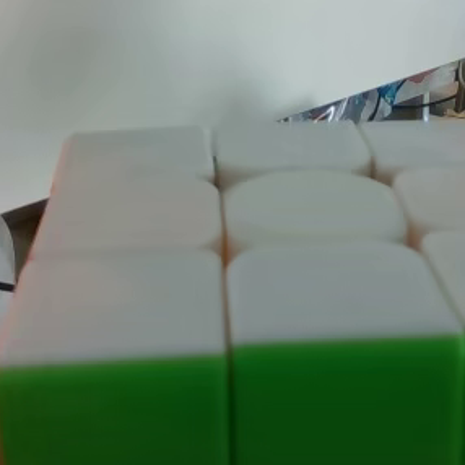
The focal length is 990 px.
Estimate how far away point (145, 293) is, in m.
0.08
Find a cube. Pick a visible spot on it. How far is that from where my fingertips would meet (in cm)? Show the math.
Where the fingertips would meet: at (308, 388), depth ≈ 12.0 cm
Cube: at (347, 338), depth ≈ 7.4 cm
Ahead = object depth − fingertip depth = 7.4 − 12.0 = -4.6 cm
Right of the fingertips ≈ 0.2 cm
Down from the fingertips ≈ -1.4 cm
Total distance = √(ahead² + right² + down²) = √((-4.6)² + 0.2² + (-1.4)²) = 4.8 cm
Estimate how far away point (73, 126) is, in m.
0.45
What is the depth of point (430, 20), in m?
0.75
